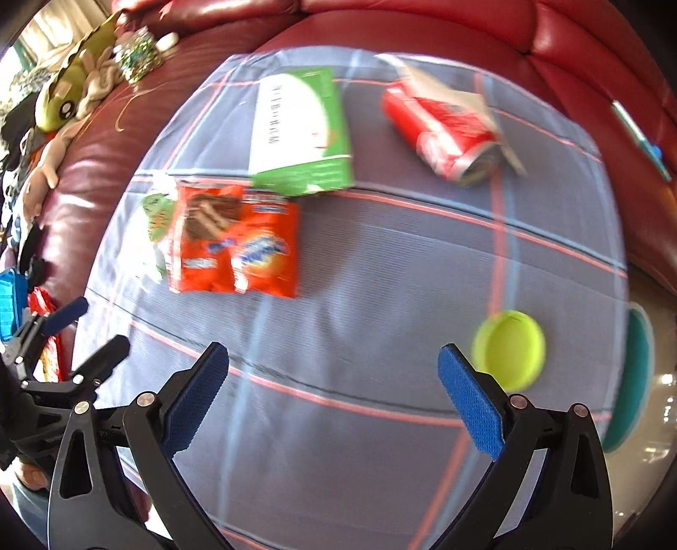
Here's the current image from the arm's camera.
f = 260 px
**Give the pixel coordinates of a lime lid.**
x=508, y=356

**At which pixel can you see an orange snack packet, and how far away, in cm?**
x=237, y=246, 17 centimetres

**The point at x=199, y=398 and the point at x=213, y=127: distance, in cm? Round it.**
Roughly 28 centimetres.

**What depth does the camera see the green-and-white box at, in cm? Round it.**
The camera is 18 centimetres from the green-and-white box.

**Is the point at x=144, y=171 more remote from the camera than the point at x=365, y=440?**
Yes.

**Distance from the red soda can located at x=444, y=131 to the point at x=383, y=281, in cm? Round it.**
12 centimetres or so.

